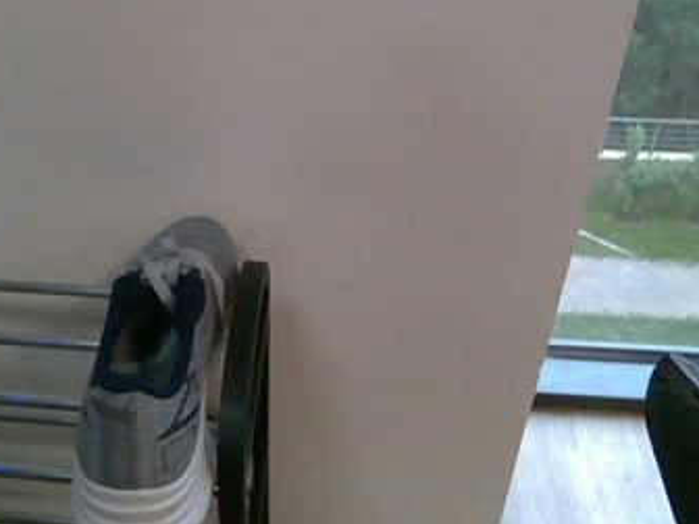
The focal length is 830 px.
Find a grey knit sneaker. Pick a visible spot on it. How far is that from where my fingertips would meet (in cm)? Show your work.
Where the fingertips would meet: pixel (302, 374), depth ≈ 10.0 cm
Grey knit sneaker: pixel (142, 481), depth ≈ 45.7 cm
Ahead = object depth - fingertip depth = 45.7 - 10.0 = 35.7 cm
Right of the fingertips ≈ -6.0 cm
Down from the fingertips ≈ 14.0 cm
Total distance = √(ahead² + right² + down²) = √(35.7² + (-6.0)² + 14.0²) = 38.8 cm
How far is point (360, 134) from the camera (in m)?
0.568
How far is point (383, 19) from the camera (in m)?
0.526
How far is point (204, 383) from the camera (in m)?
0.494
